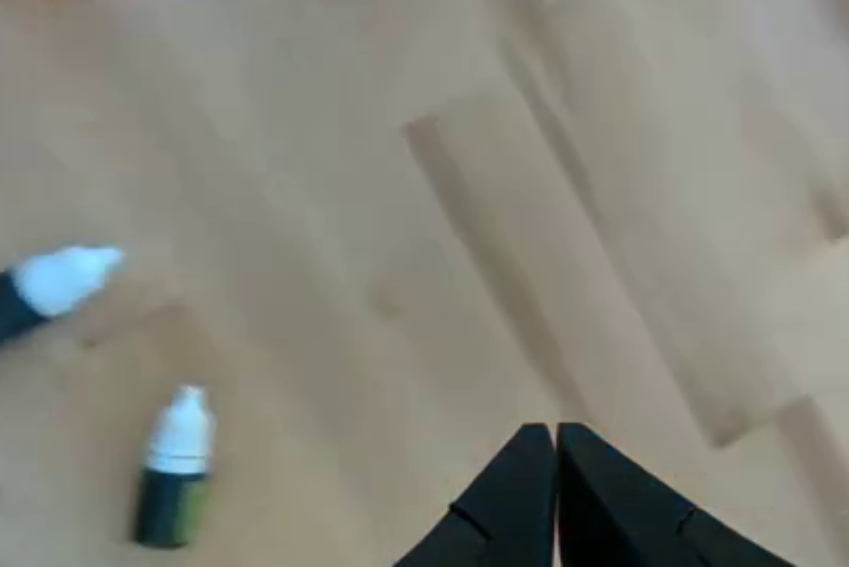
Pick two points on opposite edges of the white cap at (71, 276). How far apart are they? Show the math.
Real size ≈ 1.6 cm
Opposite edges: (58, 249), (84, 300)
Size in pixels = √((84 - 58)² + (300 - 249)²) = 57 px
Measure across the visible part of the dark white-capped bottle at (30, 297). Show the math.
Real size ≈ 1.7 cm
Opposite edges: (16, 267), (42, 323)
Size in pixels = √((42 - 16)² + (323 - 267)²) = 62 px
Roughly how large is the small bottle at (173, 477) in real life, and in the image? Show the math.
Real size ≈ 4.8 cm
Opposite edges: (160, 547), (192, 387)
Size in pixels = √((192 - 160)² + (547 - 387)²) = 163 px
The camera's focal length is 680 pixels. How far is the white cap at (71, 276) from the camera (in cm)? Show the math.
Depth = focal length · real size / size in pixels = 680 · 1.6 / 57 = 19.1 cm
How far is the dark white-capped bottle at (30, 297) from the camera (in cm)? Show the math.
Depth = focal length · real size / size in pixels = 680 · 1.7 / 62 = 18.6 cm
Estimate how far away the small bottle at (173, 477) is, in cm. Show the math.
Depth = focal length · real size / size in pixels = 680 · 4.8 / 163 = 20.0 cm
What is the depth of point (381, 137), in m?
0.22
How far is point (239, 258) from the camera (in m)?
0.22
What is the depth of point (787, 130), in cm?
25.0
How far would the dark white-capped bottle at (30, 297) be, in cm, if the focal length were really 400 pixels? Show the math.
Depth = focal length · real size / size in pixels = 400 · 1.7 / 62 = 11.0 cm
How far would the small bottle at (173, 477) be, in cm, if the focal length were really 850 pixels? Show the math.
Depth = focal length · real size / size in pixels = 850 · 4.8 / 163 = 25.0 cm
